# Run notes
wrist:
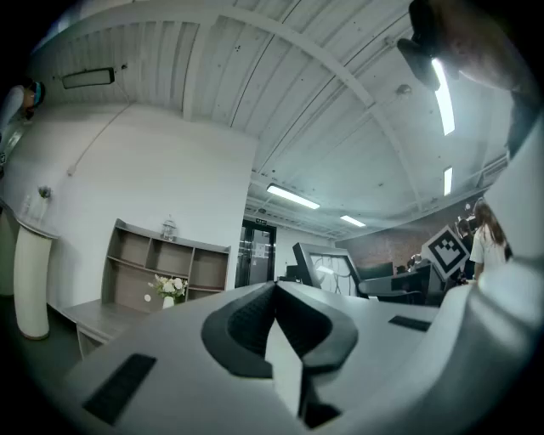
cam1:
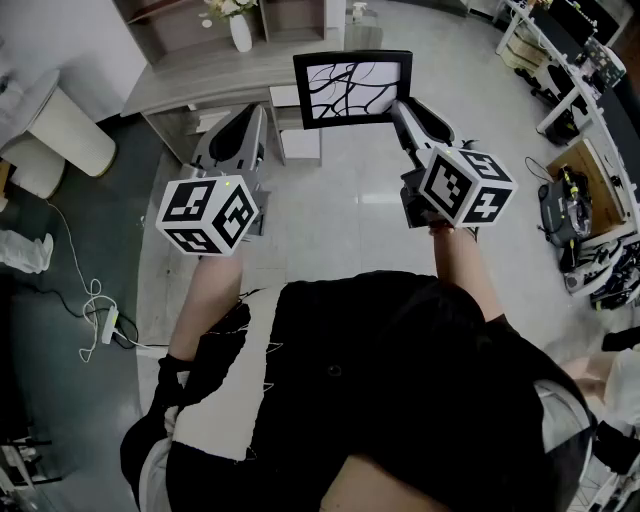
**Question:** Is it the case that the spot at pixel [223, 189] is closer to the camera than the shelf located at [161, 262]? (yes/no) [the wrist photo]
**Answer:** no

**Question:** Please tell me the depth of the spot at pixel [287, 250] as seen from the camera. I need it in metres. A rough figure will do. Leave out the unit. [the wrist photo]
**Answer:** 4.47

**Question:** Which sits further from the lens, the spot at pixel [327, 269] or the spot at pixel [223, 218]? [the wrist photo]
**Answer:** spot at pixel [223, 218]

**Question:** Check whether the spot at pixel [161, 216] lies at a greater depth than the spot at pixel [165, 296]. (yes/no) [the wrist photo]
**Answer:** yes

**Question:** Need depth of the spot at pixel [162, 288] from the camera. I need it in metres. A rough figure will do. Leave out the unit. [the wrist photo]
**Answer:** 0.56

